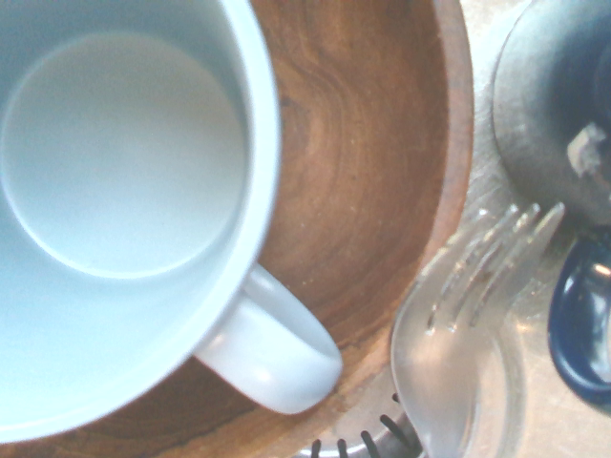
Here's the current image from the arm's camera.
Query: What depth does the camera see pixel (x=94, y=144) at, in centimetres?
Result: It's 17.1 centimetres away.
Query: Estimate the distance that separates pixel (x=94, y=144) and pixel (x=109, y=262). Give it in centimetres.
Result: Roughly 3.5 centimetres.
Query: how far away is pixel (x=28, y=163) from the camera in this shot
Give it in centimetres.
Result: Its depth is about 17.2 centimetres.
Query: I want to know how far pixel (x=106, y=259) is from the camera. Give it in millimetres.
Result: Looks like 172 millimetres.
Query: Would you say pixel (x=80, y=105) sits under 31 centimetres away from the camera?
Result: Yes.
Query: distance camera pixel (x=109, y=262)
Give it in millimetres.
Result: Maybe 172 millimetres.
